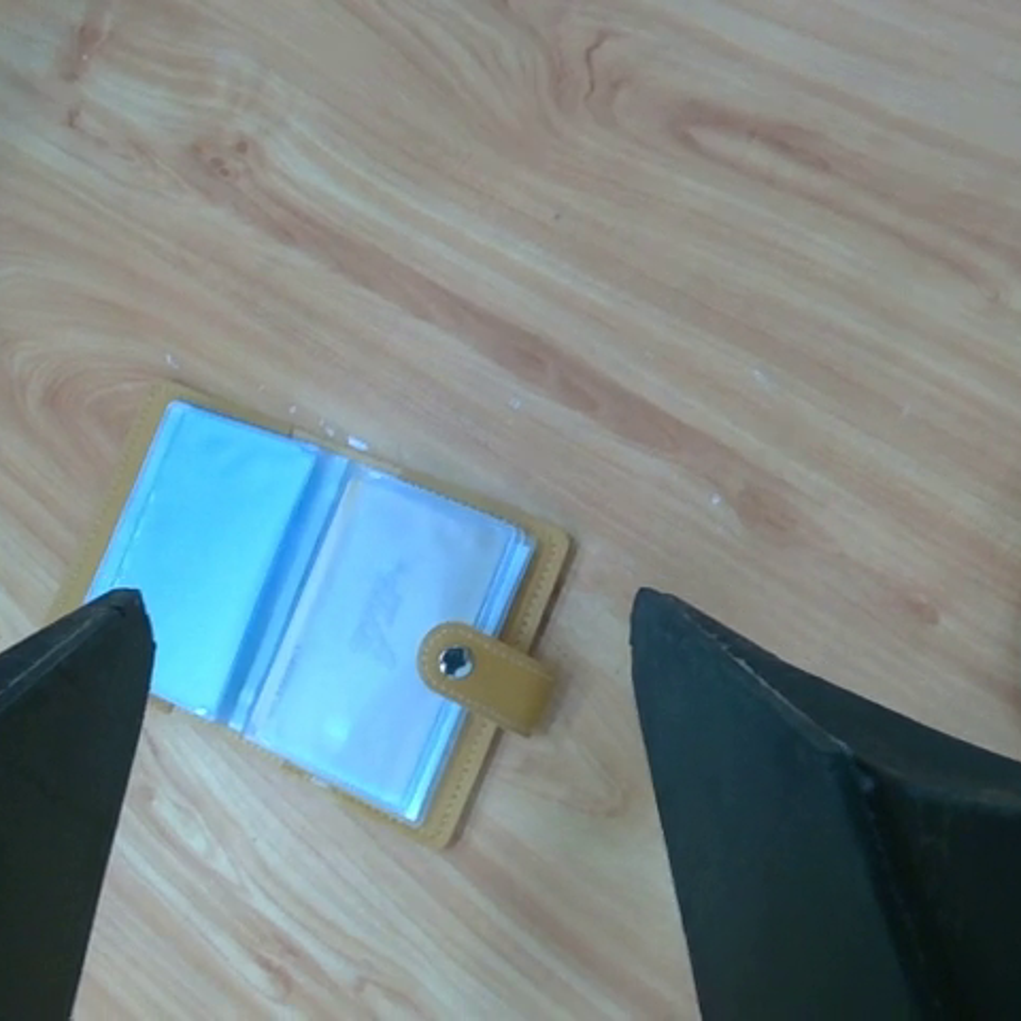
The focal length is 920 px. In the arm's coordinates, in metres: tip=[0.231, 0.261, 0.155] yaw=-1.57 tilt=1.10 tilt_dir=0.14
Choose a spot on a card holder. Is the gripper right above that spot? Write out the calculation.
Card holder: pixel (343, 586)
Spot straight below the gripper: (478, 647)
Gap right in the image ≈ -0.045 m
Gap up in the image ≈ 0.021 m
Image right, in the arm's axes = (cos(yaw), sin(yaw)) = (cos(-1.57), sin(-1.57)) = (0.001, -1.000)
Image up, in the arm's axes = (-sin(yaw), cos(yaw)) = (1.000, 0.001)
Move = gap right × image right + gap up × image up = -0.045 × (0.001, -1.000) + 0.021 × (1.000, 0.001) = (0.021, 0.045) m
Goal = tip + move = (0.231, 0.261) + (0.021, 0.045) = (0.252, 0.306) m
Distance to move = √(0.021² + 0.045²) = 0.050 m
Lined up (within 0.02 m)? 0.050 ≥ 0.02, so no
